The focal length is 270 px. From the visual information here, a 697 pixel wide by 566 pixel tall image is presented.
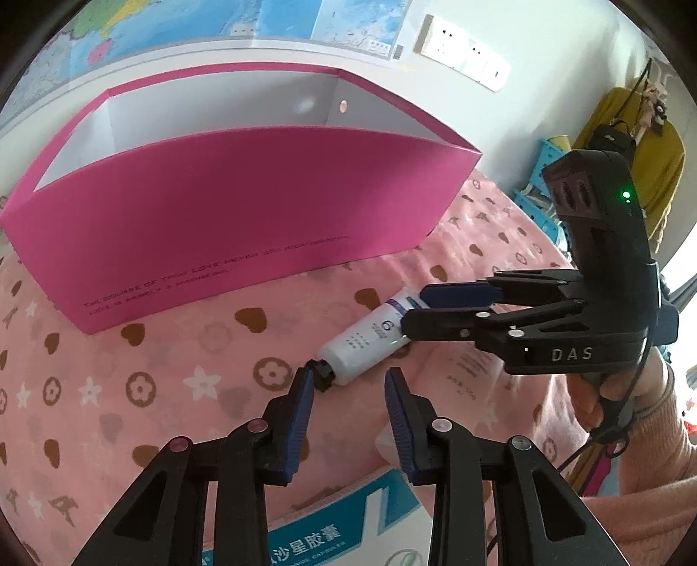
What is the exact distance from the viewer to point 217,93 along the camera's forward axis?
0.204 m

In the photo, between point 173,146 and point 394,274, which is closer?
point 173,146

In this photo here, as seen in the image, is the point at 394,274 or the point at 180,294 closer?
the point at 180,294

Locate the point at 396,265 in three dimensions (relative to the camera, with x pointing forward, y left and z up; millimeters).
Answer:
(214, -37, 33)

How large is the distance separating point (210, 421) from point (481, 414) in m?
0.158

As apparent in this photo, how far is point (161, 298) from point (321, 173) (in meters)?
0.116

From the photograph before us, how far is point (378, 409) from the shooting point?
142mm

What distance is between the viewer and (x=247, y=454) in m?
0.065

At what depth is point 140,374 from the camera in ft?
0.373

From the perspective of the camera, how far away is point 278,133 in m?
0.090

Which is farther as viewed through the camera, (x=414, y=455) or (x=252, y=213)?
(x=252, y=213)

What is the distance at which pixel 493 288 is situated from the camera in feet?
0.559

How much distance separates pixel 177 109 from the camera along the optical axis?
0.632ft

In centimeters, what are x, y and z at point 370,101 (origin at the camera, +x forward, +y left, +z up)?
(23.0, -2.2, 22.4)

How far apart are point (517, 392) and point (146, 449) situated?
24.0 centimetres

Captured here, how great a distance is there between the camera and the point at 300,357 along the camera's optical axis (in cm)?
14.9

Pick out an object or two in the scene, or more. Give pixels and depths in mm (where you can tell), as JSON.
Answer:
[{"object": "open pink box", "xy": [227, 227], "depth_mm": 119}, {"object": "white tube", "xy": [363, 342], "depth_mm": 141}, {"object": "pink patterned cloth", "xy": [174, 383], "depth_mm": 118}, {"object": "map", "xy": [217, 26]}]

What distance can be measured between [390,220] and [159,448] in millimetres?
201
